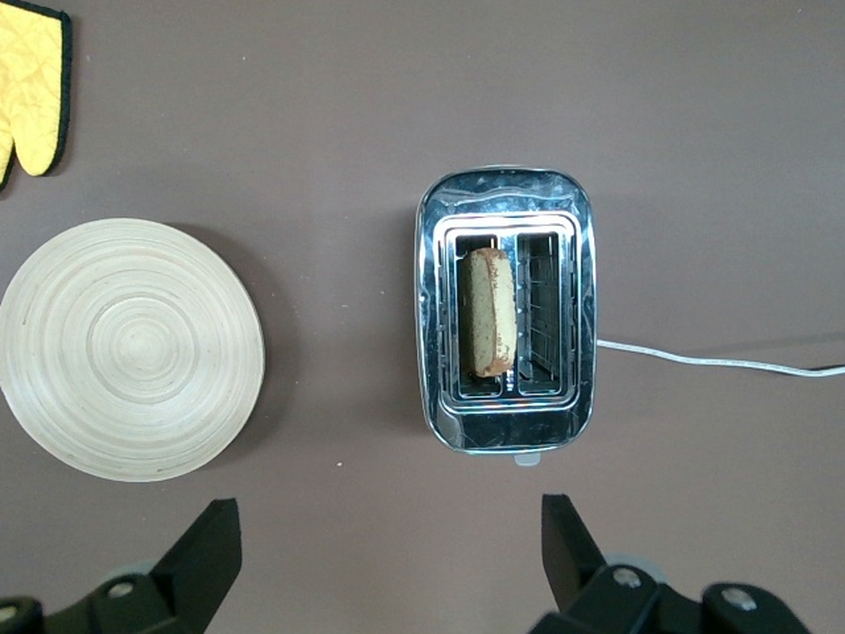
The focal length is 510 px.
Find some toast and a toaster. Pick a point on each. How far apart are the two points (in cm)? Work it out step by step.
Toast: pixel (489, 311), depth ≈ 40.9 cm
Toaster: pixel (505, 420), depth ≈ 44.2 cm
Offset across the image ≈ 9.6 cm
Depth offset = 44.2 - 40.9 = 3.3 cm
Total distance = sqrt(offset across the image^2 + depth offset^2) = sqrt(9.6^2 + 3.3^2) = 10.2 cm
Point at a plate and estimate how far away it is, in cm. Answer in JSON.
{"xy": [130, 346], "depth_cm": 60.2}
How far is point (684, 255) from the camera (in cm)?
61.3
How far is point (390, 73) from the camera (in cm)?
58.9
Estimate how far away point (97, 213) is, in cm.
59.8
